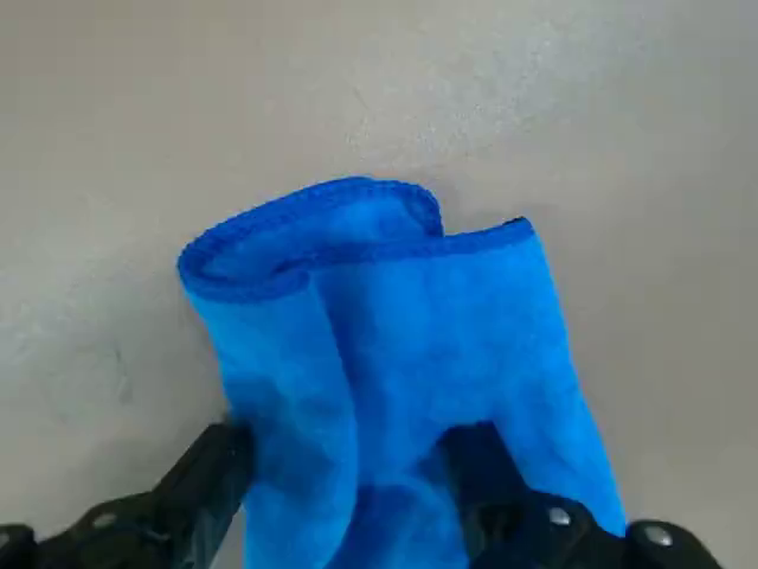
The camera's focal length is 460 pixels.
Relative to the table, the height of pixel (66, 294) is 0.0 cm.
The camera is 15.1 cm above the table.
